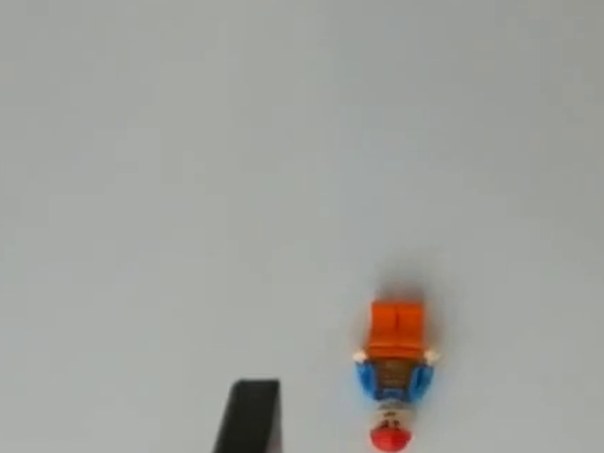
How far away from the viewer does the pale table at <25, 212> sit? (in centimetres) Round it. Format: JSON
{"result_cm": 32}
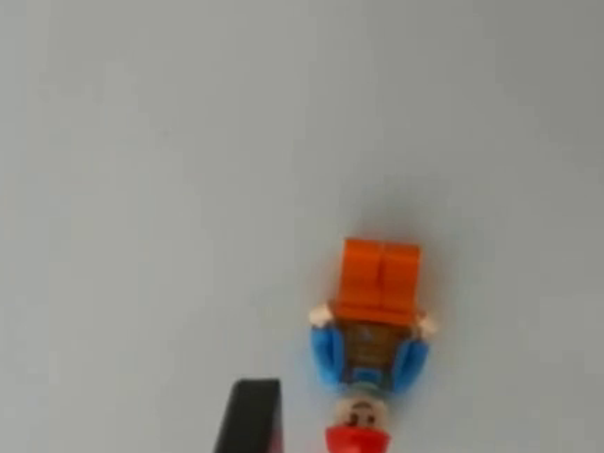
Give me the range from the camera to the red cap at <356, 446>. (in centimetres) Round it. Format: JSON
{"result_cm": 19}
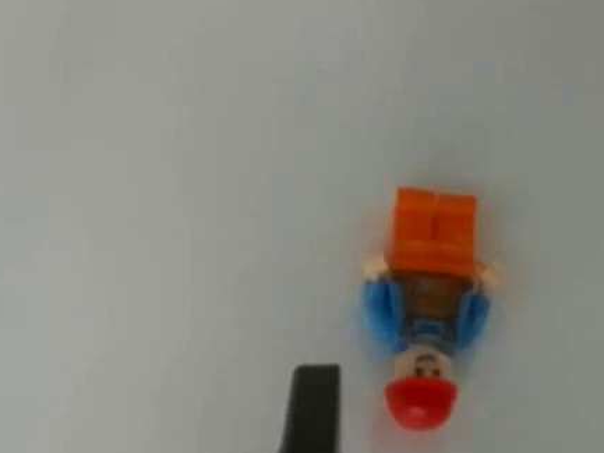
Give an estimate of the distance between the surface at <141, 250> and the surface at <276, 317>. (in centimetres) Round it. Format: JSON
{"result_cm": 3}
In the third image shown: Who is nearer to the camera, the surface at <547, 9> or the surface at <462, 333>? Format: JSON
{"result": "surface at <462, 333>"}
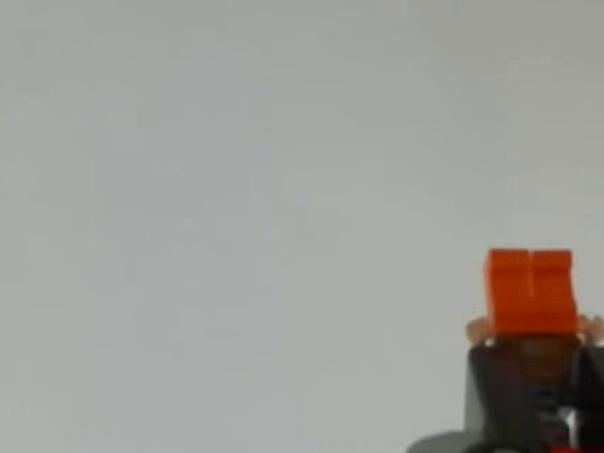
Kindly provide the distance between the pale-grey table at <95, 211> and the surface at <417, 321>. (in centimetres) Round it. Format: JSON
{"result_cm": 8}
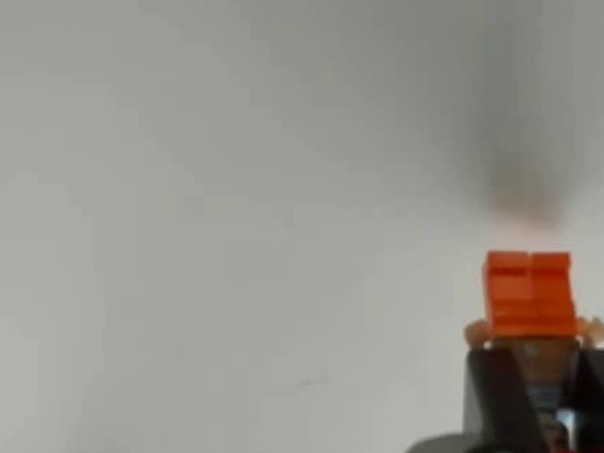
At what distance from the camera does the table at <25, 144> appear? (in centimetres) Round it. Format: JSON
{"result_cm": 21}
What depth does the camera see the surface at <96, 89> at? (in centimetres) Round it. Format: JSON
{"result_cm": 19}
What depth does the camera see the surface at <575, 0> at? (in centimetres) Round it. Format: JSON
{"result_cm": 16}
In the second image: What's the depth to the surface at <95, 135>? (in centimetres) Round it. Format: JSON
{"result_cm": 21}
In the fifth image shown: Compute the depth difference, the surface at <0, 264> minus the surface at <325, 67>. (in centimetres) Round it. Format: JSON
{"result_cm": 6}
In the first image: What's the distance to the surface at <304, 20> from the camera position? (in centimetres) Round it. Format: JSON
{"result_cm": 32}
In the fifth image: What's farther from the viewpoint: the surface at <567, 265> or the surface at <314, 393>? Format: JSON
{"result": "surface at <314, 393>"}
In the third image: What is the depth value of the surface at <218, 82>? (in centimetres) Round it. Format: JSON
{"result_cm": 20}
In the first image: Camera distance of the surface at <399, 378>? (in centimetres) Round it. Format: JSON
{"result_cm": 29}
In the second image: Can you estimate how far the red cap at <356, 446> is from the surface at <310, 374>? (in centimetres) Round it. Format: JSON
{"result_cm": 2}
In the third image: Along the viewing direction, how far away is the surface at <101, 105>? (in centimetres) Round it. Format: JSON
{"result_cm": 19}
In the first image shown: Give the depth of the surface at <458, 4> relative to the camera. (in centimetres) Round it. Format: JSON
{"result_cm": 31}
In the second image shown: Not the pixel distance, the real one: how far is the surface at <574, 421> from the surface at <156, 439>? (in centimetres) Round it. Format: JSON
{"result_cm": 8}
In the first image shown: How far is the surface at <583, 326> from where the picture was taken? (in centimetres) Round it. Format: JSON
{"result_cm": 30}
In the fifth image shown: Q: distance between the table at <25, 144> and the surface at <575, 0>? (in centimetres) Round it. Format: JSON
{"result_cm": 11}
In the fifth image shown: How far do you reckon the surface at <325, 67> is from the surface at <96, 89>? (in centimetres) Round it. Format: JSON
{"result_cm": 4}
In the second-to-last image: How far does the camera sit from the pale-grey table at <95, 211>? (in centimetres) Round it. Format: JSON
{"result_cm": 26}
